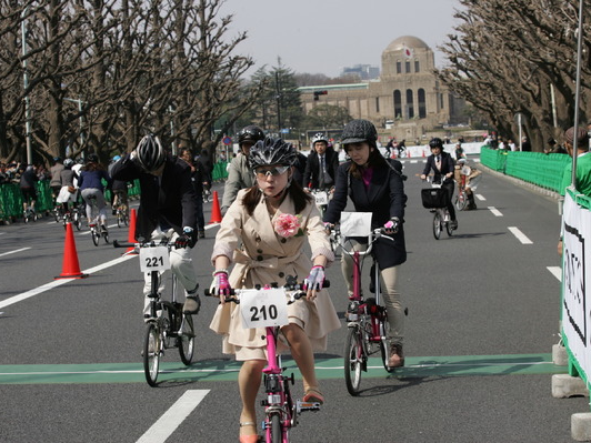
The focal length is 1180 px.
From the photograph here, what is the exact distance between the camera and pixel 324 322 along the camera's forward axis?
5.75 meters

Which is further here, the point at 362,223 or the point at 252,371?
the point at 362,223

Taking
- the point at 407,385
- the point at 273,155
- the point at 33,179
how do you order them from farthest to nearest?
the point at 33,179 > the point at 407,385 > the point at 273,155

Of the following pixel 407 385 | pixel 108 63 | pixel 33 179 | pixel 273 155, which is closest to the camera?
pixel 273 155

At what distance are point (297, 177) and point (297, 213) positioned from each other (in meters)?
8.46

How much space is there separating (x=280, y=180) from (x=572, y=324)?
2.44 metres

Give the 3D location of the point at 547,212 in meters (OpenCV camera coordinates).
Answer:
(5.52, -0.19, 25.87)

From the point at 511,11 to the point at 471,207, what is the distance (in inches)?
429

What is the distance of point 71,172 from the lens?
29.1 meters

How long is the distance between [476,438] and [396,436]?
425mm

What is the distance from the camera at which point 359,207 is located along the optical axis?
8.36 metres

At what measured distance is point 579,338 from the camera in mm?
6711

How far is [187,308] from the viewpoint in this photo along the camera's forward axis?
28.1 feet

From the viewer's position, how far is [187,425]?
22.0ft

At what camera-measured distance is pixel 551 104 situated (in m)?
54.6

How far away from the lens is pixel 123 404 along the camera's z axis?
7411 mm

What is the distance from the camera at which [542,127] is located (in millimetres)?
46335

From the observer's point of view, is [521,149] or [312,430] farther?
[521,149]

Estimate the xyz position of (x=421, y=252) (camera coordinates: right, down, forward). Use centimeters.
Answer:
(187, 46, 1747)

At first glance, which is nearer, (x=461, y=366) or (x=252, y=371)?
(x=252, y=371)

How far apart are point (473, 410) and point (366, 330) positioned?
3.59ft

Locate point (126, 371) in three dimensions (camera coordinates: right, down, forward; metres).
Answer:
(-1.23, 1.09, 8.56)

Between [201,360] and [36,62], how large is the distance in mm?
38572
